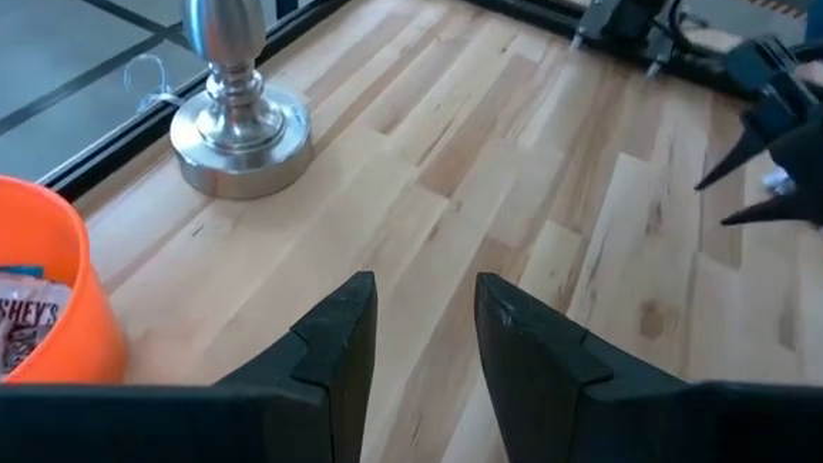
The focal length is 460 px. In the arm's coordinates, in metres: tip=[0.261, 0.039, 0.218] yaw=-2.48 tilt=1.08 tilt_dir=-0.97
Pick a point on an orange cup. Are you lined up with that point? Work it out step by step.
Orange cup: at (4, 224)
Spot straight below the gripper: below the picture
Offset right in the picture ≈ -0.232 m
Offset up in the picture ≈ 0.122 m
Picture right, in the arm's axes = (cos(yaw), sin(yaw)) = (cos(-2.48), sin(-2.48)) = (-0.789, -0.614)
Picture up, in the arm's axes = (-sin(yaw), cos(yaw)) = (0.614, -0.789)
Move = offset right × picture right + offset up × picture up = -0.232 × (-0.789, -0.614) + 0.122 × (0.614, -0.789) = (0.258, 0.046) m
Target = tip + move = (0.261, 0.039) + (0.258, 0.046) = (0.519, 0.085) m
Length of the move = √(0.258² + 0.046²) = 0.262 m
Lined up (within 0.02 m)? 0.262 ≥ 0.02, so no
